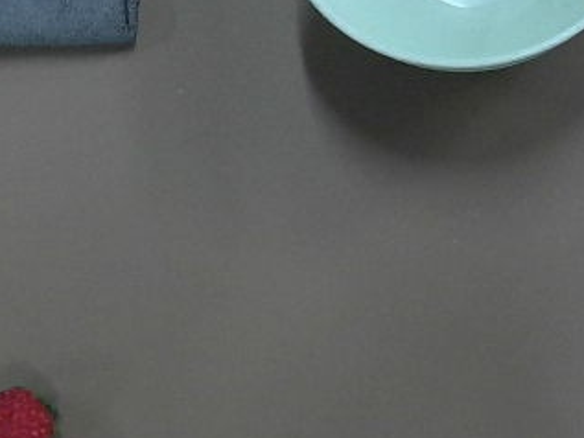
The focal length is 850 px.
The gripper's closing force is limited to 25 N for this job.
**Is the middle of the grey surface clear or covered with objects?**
It is clear.

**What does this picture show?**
A plain grey surface seen from above, with part of a mint-green bowl-like dish at the top right, a piece of blue fabric at the top left and a red strawberry-like item at the bottom left.

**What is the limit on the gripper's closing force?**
25 N

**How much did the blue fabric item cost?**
The photo doesn't show its price, so I can't tell.

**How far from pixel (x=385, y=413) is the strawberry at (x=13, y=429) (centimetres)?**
14.1 centimetres

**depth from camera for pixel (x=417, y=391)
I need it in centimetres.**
32.9 centimetres

